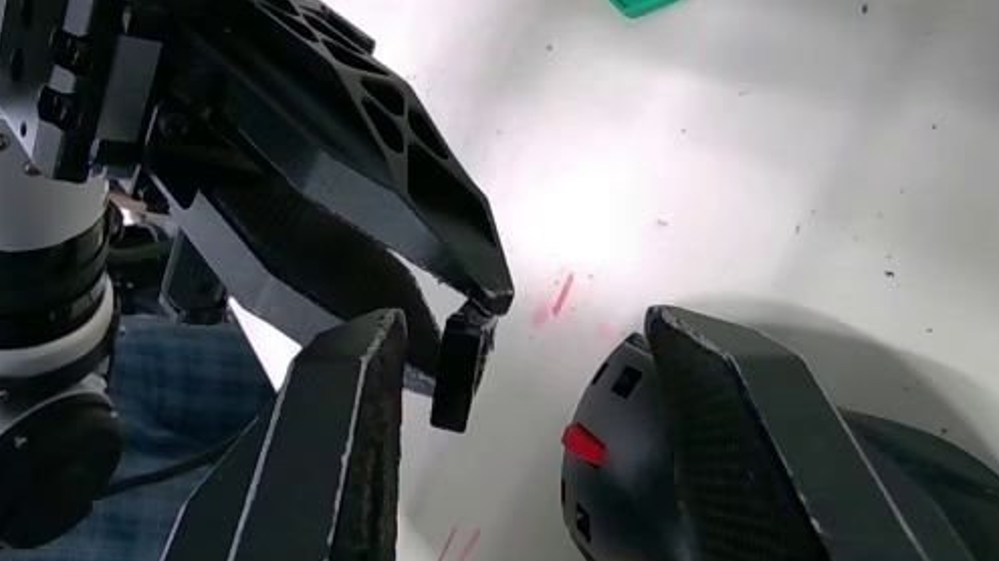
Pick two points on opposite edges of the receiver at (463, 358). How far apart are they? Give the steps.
Real size: about 1.7 cm
Edge pixels: (447, 428), (475, 306)
Apparent size = sqrt((475 - 447)^2 + (428 - 306)^2) = 125 px
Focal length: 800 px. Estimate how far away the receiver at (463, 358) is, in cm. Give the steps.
Depth = focal length * real size / apparent size = 800 * 1.7 / 125 = 10.9 cm
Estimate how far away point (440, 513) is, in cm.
27.5
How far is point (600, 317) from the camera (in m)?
0.234
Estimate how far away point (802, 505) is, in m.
0.061
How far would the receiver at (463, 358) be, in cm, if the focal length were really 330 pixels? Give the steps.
Depth = focal length * real size / apparent size = 330 * 1.7 / 125 = 4.5 cm
